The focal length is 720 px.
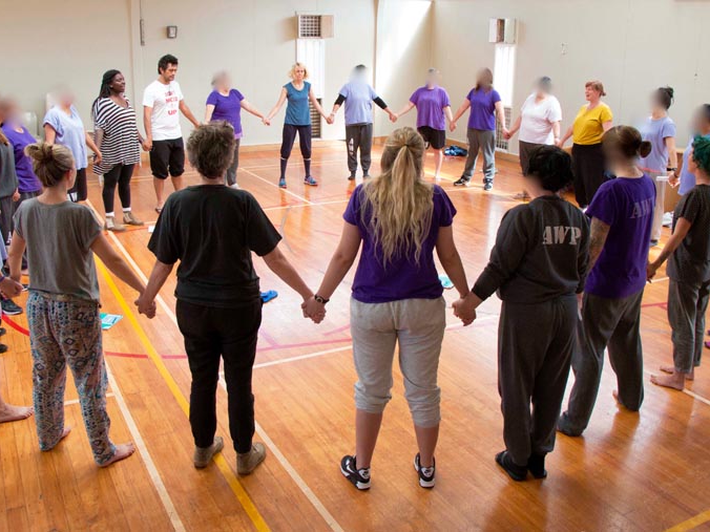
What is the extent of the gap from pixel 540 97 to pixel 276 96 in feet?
19.4

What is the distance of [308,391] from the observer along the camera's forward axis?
4.55 meters

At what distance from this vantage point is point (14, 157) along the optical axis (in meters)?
5.80

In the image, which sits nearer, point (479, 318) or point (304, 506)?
point (304, 506)

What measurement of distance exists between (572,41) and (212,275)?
9.86 m

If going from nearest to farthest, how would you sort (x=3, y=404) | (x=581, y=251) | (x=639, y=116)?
(x=581, y=251) < (x=3, y=404) < (x=639, y=116)

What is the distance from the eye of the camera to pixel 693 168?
4249 millimetres

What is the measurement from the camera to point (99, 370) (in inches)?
140

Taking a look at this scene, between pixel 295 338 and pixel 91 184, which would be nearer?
pixel 295 338

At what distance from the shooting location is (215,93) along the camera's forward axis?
9461 millimetres

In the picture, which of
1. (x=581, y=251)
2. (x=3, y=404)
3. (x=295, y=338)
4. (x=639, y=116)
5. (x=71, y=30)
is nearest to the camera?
(x=581, y=251)

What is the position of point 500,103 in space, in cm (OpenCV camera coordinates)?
(212, -237, 1044)

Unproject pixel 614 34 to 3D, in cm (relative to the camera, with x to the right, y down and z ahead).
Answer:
(386, -344, 1064)

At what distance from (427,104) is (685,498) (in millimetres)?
8156

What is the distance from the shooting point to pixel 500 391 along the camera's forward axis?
3501 mm

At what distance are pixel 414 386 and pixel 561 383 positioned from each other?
0.73m

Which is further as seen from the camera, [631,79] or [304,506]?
[631,79]

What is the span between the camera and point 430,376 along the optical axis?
3.21 meters

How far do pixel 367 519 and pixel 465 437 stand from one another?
94 centimetres

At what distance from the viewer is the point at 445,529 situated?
3235 mm

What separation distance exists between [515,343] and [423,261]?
2.02ft

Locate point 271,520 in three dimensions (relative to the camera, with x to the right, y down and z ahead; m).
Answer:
(-0.38, 1.16, 3.28)

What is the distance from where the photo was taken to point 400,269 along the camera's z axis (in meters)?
3.07
